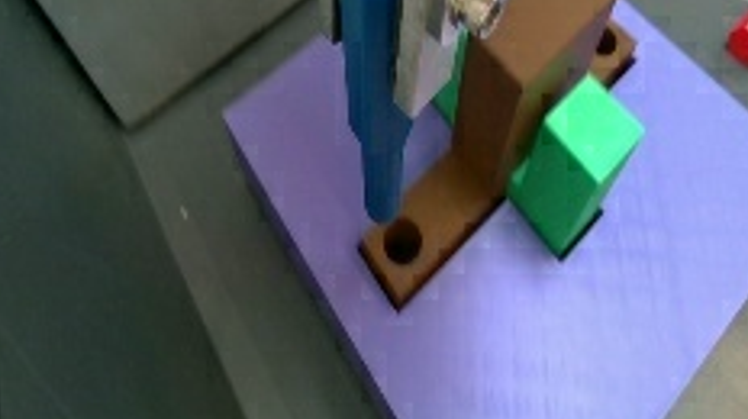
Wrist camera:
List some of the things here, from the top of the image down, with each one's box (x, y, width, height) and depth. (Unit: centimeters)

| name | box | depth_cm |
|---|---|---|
| brown block | [590, 19, 45, 68] | 28.3 |
| green block | [435, 32, 33, 94] | 27.6 |
| green block | [509, 77, 136, 178] | 21.0 |
| brown block | [361, 151, 139, 158] | 25.3 |

